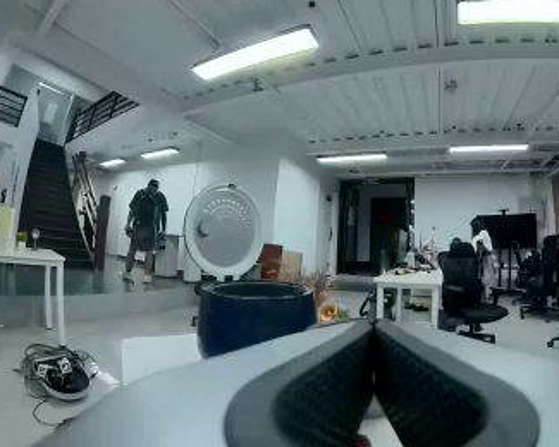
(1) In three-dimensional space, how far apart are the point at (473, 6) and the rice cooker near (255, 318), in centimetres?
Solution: Around 186.3 centimetres, point to point.
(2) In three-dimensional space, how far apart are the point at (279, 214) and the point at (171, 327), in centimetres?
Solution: Around 208.8 centimetres, point to point.
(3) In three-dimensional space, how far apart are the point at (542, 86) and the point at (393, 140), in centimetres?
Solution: Around 234.2 centimetres, point to point.
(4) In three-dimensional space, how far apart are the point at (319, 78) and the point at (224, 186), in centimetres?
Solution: Around 214.9 centimetres, point to point.
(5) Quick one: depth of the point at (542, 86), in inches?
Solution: The camera is 64.4 inches from the point at (542, 86).
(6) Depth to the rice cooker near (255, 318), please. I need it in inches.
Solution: It's roughly 20.7 inches from the lens.
